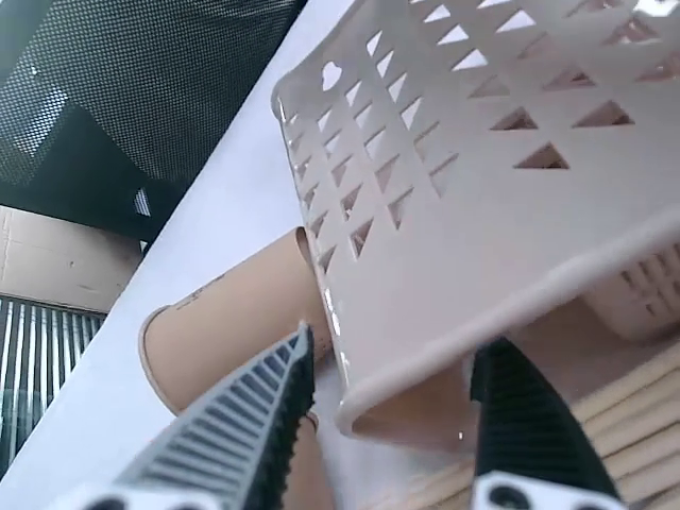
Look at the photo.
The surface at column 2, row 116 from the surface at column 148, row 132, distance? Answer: ~6.5 in
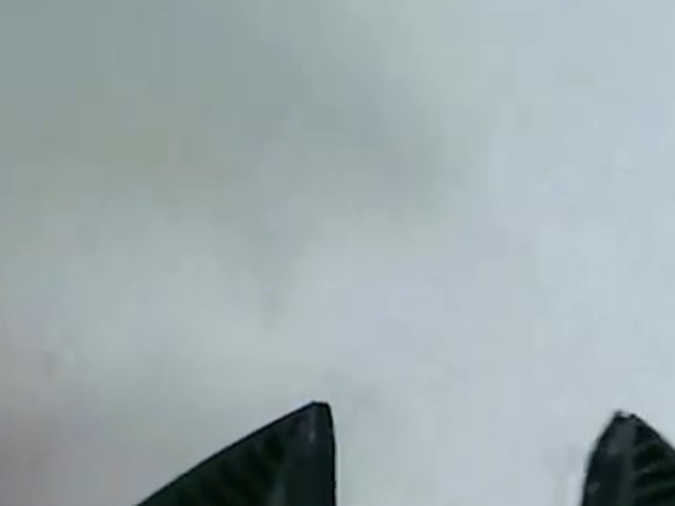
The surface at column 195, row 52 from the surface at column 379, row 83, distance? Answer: ~1.4 in
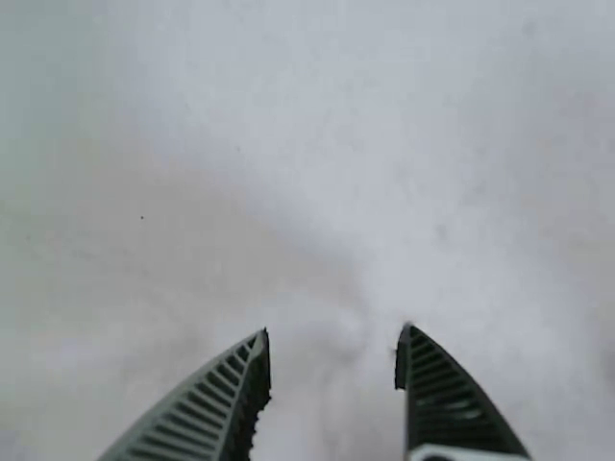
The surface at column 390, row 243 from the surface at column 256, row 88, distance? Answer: ~2.6 in
